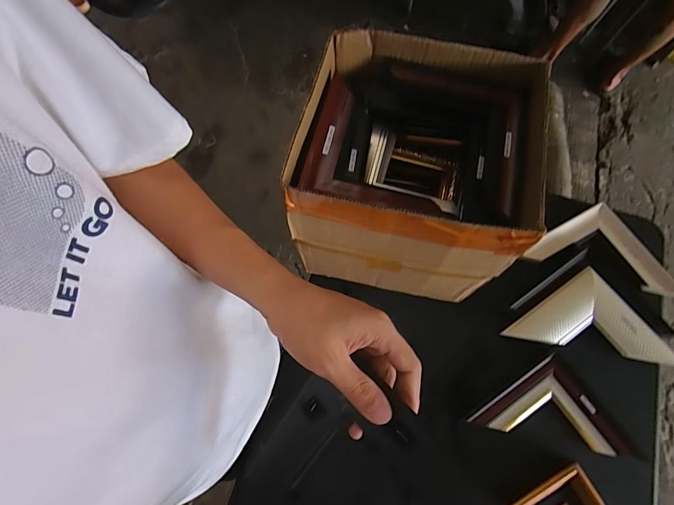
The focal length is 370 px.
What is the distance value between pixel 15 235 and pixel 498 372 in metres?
0.63

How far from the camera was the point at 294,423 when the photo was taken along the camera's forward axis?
330mm

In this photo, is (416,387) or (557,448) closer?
(416,387)

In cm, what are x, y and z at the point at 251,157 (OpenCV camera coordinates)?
(-37.9, -42.3, 163.8)

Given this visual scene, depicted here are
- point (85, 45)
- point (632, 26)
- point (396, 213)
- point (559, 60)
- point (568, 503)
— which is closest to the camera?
point (85, 45)

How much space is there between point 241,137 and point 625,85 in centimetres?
176.8

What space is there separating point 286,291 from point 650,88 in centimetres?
217.5

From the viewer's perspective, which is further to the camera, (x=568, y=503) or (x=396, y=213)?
(x=568, y=503)

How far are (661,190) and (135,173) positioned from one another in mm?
1905

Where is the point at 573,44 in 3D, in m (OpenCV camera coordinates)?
(1.135, -1.001, 1.768)

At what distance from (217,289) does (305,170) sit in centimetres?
16.6

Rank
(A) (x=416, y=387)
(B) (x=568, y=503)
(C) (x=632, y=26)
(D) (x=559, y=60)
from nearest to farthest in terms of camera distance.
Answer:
(A) (x=416, y=387) < (B) (x=568, y=503) < (C) (x=632, y=26) < (D) (x=559, y=60)

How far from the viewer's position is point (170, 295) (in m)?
0.31

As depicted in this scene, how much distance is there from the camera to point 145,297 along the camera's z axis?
0.28 meters

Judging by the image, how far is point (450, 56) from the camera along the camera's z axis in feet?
1.57

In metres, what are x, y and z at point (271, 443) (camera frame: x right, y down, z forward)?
(-0.061, 0.179, 0.345)

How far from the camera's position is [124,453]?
27.0cm

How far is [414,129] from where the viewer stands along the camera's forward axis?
55.5cm

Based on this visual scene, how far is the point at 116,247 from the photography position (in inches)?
10.00

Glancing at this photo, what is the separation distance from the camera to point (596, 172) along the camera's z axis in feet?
5.11

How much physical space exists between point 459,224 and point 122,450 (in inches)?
13.88

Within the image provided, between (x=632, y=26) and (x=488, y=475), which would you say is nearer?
(x=488, y=475)

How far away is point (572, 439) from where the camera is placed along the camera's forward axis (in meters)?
0.57
